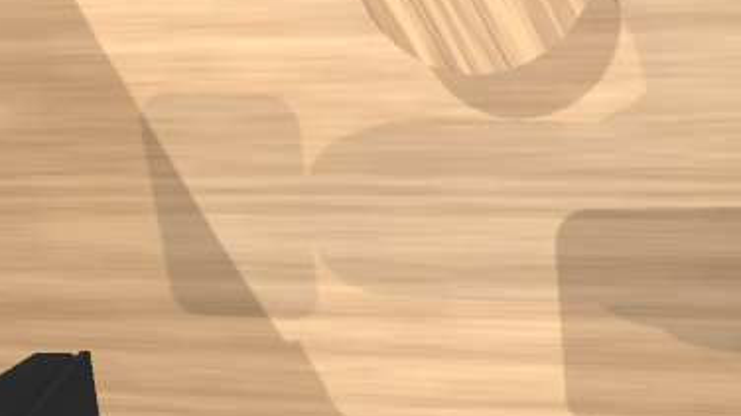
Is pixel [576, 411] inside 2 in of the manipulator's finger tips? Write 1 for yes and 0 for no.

0

